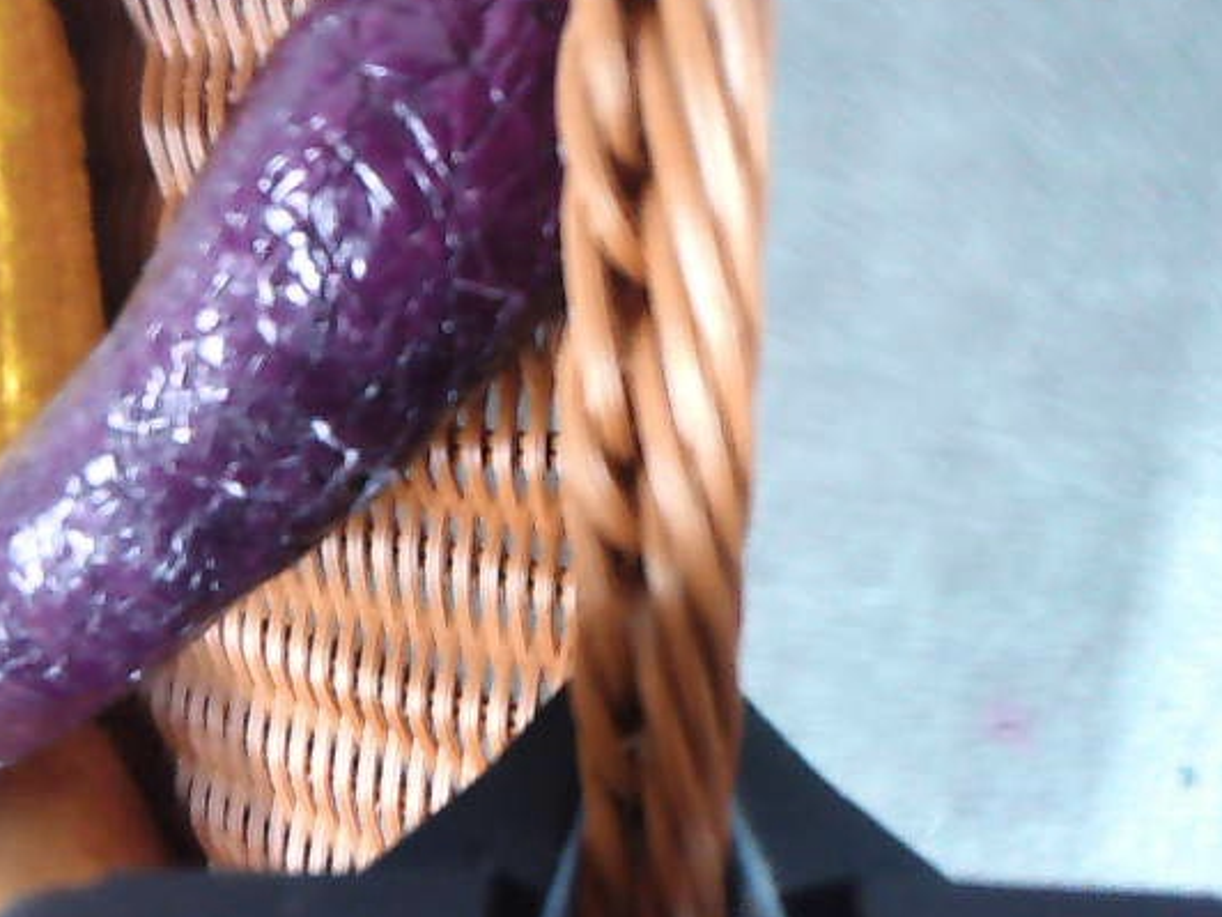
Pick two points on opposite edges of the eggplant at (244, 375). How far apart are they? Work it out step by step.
Physical size ≈ 4.2 cm
Opposite edges: (133, 295), (387, 477)
Apparent size = √((387 − 133)² + (477 − 295)²) = 312 px
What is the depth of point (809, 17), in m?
0.23
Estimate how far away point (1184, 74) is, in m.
0.21
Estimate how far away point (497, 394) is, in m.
0.16
